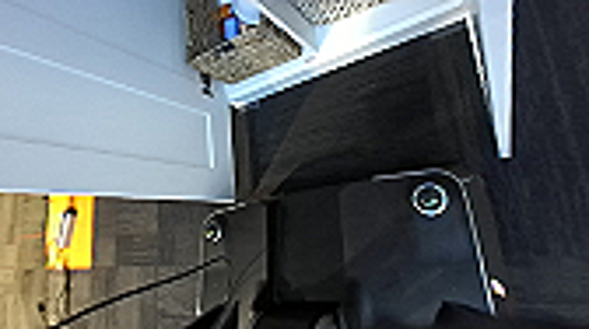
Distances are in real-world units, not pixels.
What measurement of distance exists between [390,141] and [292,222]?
1.204 ft

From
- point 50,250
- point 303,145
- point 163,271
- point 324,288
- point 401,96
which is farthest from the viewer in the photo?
point 50,250

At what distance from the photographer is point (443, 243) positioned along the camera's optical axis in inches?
19.87

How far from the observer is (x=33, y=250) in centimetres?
207.8

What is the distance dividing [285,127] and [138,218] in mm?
909

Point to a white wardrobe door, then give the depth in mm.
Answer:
[96, 96], 771 mm

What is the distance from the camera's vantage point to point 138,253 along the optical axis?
1.444 m

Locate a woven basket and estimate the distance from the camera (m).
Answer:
(229, 43), 0.851 m

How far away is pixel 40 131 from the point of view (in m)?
0.665

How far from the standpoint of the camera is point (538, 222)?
0.658 m

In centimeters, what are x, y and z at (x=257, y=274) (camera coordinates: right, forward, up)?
(-6.6, 70.8, -24.9)

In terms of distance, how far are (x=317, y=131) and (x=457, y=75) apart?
0.419 m

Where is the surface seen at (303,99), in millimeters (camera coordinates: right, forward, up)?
(58, 1043, 231)

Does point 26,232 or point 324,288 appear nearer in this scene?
point 324,288

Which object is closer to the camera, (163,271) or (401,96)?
(401,96)

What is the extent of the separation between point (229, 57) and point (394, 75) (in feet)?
1.600

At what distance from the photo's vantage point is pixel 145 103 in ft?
2.878

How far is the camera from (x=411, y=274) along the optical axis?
0.521m

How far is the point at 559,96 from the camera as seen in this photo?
661mm
